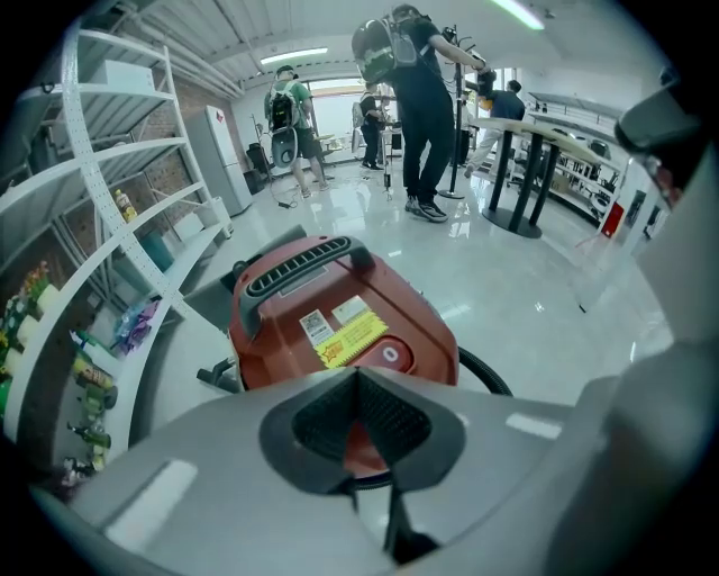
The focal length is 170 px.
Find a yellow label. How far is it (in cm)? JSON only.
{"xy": [351, 339], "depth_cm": 13.6}
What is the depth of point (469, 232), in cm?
103.1
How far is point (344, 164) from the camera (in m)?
3.96
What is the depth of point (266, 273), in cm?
13.2
